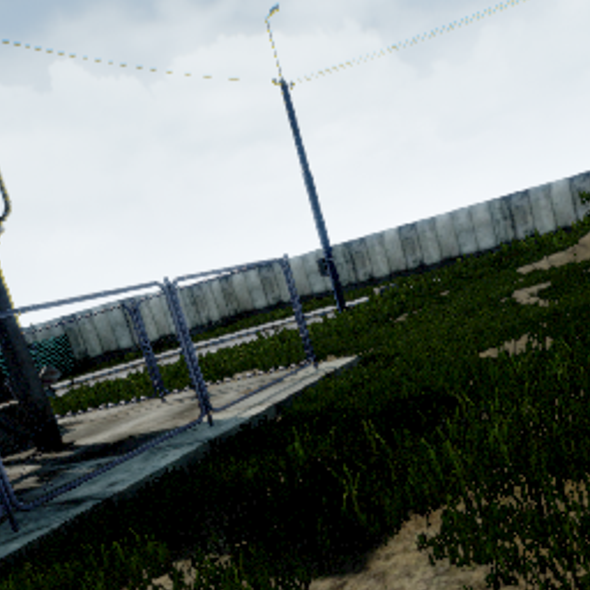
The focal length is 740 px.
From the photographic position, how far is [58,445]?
12715mm

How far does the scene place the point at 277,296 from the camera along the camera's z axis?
54.2 metres

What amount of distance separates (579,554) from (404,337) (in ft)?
35.3

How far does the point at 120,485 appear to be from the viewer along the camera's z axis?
8287mm

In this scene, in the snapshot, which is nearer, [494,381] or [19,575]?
[19,575]

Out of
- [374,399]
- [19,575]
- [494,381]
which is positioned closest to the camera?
[19,575]

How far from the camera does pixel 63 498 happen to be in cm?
841

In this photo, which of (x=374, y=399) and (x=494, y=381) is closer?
(x=494, y=381)

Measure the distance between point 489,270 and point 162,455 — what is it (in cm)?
1267

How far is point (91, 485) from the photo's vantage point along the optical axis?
8780mm

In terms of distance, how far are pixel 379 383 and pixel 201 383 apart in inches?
103

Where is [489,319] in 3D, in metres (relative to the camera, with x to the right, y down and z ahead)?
(3.36, 0.50, 12.62)

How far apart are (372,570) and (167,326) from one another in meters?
44.7

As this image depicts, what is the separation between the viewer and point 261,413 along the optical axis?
10.9 metres

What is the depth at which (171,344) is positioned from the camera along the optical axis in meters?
42.8

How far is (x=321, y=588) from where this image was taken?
170 inches

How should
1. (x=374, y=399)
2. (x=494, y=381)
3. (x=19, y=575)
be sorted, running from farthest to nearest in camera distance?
1. (x=374, y=399)
2. (x=494, y=381)
3. (x=19, y=575)

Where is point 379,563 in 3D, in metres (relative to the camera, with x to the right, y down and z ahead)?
(0.54, 1.73, 4.47)

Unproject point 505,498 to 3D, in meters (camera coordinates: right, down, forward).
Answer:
(1.50, 1.46, 4.99)

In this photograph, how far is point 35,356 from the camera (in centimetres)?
4460

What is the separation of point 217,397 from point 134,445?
3.22 m

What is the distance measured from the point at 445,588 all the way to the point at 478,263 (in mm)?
16563
